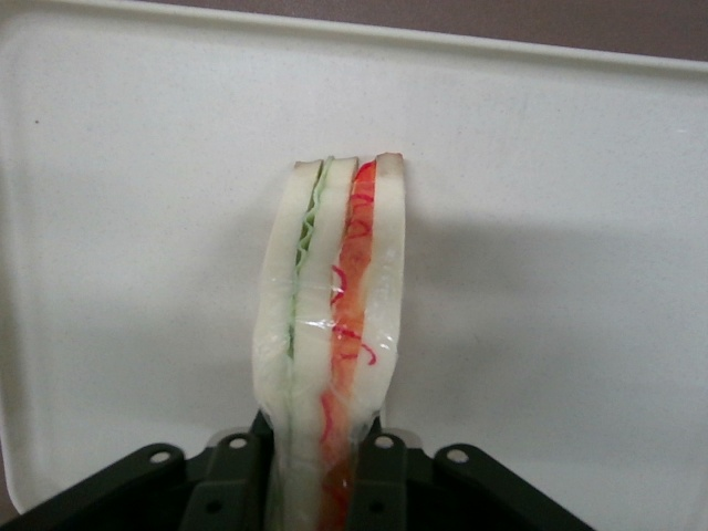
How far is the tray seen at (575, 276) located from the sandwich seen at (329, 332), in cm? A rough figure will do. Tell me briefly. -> It's about 13 cm.
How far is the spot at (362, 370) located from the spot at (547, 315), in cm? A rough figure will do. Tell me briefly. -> It's about 12 cm.
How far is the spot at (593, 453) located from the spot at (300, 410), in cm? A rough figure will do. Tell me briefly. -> It's about 18 cm.
